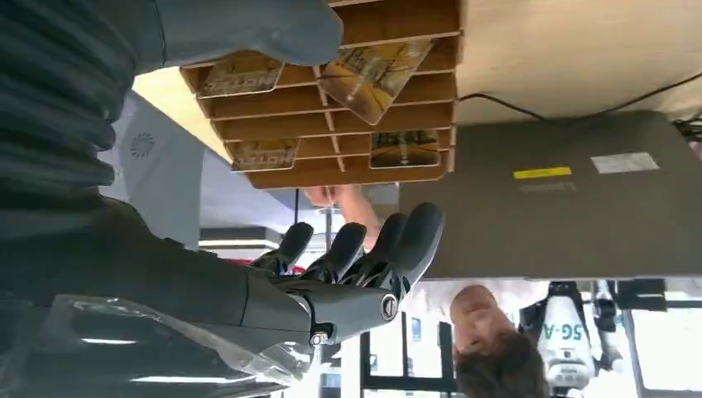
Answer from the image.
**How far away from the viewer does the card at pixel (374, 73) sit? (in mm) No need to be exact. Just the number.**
255

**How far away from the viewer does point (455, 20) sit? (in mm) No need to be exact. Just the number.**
229

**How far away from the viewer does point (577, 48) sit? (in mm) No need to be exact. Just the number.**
370

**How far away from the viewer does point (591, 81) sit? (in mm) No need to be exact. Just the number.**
423

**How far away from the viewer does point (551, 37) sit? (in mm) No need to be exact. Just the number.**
356

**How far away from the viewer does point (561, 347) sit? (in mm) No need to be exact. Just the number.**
1729

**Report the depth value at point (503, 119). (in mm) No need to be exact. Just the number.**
506

